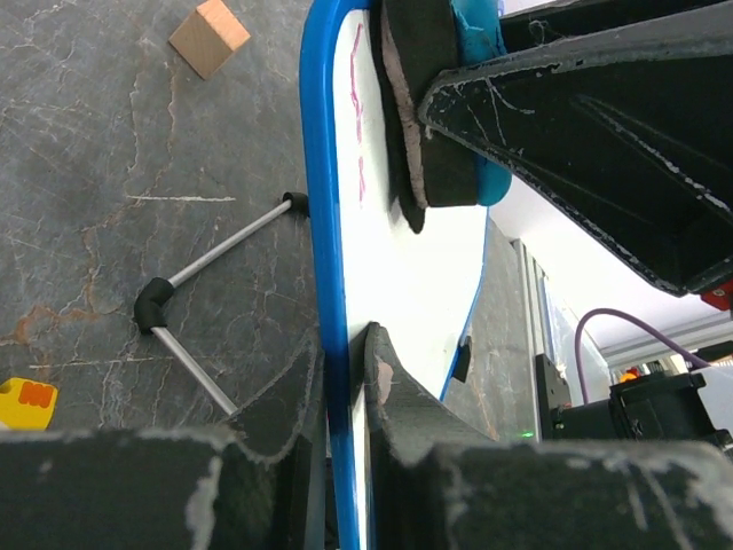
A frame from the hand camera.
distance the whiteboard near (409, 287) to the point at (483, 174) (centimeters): 4.6
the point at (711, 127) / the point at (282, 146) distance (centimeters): 27.4
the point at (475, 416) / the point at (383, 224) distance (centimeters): 31.2
